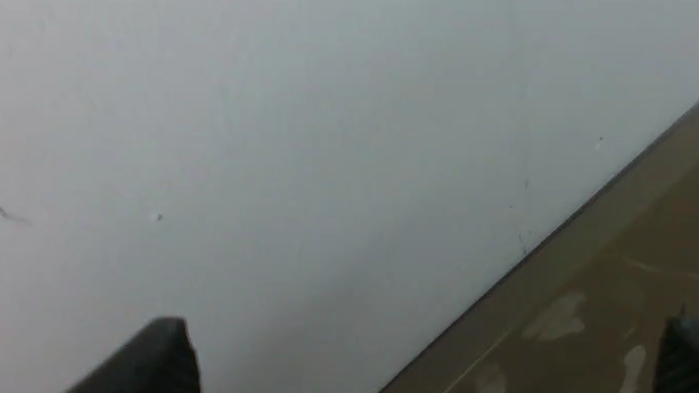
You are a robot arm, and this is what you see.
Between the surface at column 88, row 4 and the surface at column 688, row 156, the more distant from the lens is the surface at column 688, row 156.
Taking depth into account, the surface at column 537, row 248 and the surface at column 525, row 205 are 0.027 m apart.
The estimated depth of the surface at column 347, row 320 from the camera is 0.242 m.
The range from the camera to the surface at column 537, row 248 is 0.302 m.
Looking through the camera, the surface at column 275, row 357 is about 0.227 m away.
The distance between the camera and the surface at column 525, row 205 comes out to 0.281 m.
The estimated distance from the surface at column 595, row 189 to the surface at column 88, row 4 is 0.212 m.
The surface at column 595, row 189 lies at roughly 0.314 m from the camera.
